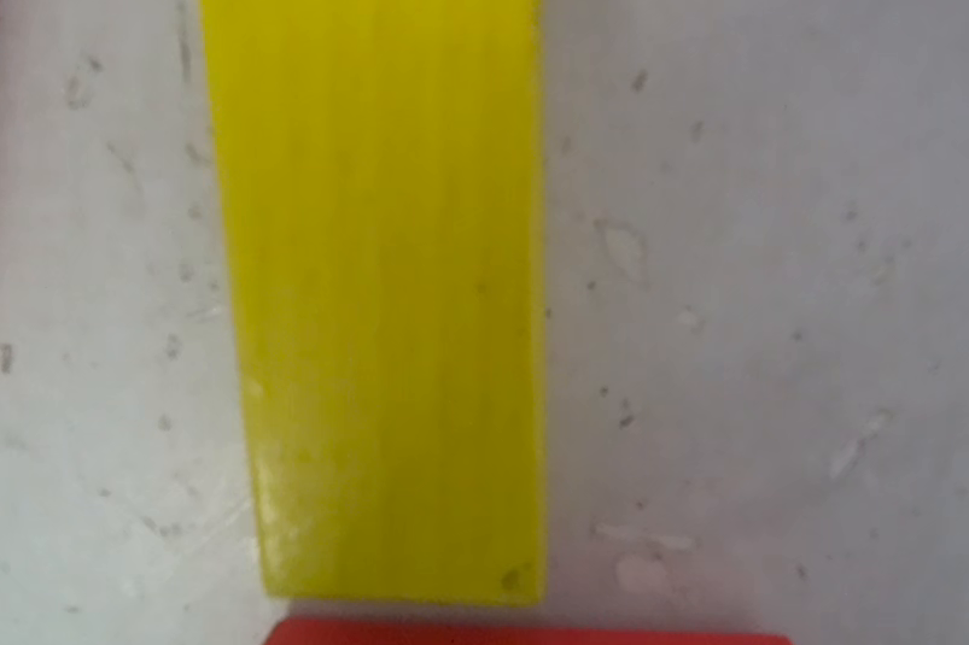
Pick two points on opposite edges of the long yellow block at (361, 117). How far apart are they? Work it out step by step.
True size ≈ 2.9 cm
Opposite edges: (213, 118), (541, 116)
Apparent size = √((541 - 213)² + (118 - 116)²) = 328 px
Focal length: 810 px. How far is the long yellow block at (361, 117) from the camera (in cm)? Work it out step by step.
Depth = focal length × true size / apparent size = 810 × 2.9 / 328 = 7.2 cm
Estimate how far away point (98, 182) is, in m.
0.088
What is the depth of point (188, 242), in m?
0.089
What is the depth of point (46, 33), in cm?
8.4
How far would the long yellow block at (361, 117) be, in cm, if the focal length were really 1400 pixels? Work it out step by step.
Depth = focal length × true size / apparent size = 1400 × 2.9 / 328 = 12.4 cm
